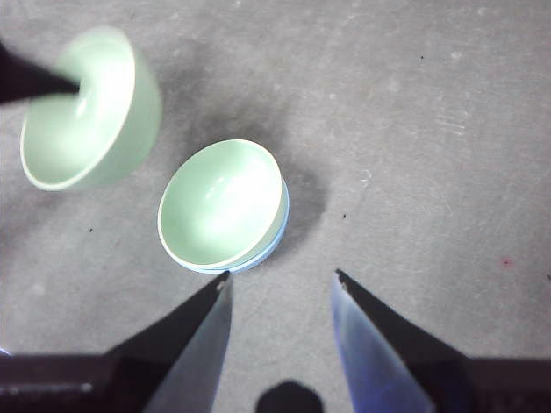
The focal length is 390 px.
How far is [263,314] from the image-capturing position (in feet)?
1.31

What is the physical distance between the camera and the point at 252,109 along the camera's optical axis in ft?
1.71

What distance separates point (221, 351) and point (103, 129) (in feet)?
1.11

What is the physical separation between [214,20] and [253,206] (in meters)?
0.35

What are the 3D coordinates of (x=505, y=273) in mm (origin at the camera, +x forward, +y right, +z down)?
(371, 217, 63)

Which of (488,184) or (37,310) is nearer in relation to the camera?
(488,184)

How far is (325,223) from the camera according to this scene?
429 mm

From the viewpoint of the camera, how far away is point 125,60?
36.1cm

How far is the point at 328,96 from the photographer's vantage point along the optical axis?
504 millimetres

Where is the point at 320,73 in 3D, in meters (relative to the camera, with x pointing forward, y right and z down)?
(0.524, 0.060, -0.177)

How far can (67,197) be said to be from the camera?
20.11 inches

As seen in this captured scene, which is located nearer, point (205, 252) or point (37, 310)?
point (205, 252)

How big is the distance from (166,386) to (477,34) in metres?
0.57

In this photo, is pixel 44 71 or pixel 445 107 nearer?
pixel 44 71

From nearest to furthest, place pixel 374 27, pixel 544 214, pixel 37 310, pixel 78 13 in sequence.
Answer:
pixel 544 214 → pixel 37 310 → pixel 374 27 → pixel 78 13

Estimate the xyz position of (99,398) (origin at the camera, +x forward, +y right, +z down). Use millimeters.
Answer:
(53, -23, 25)

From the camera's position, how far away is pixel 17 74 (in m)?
0.31

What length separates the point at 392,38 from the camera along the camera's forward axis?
52.5 cm

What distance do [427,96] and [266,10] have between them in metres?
0.28

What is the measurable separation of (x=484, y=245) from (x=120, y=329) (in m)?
0.38

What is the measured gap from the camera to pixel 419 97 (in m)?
0.47

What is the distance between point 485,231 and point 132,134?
34.2 cm

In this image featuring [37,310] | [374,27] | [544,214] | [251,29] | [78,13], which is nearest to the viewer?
[544,214]
